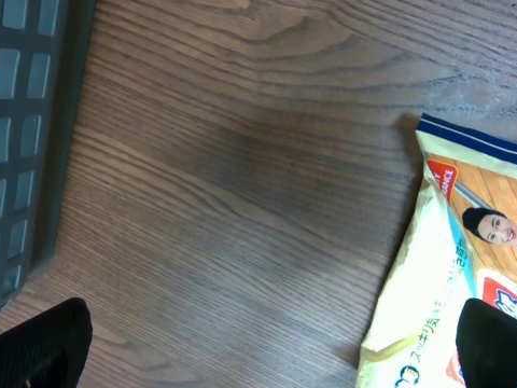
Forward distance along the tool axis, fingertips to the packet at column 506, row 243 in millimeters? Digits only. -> 104
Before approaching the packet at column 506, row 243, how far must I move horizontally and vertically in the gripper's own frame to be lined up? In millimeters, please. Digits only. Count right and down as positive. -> [144, 45]
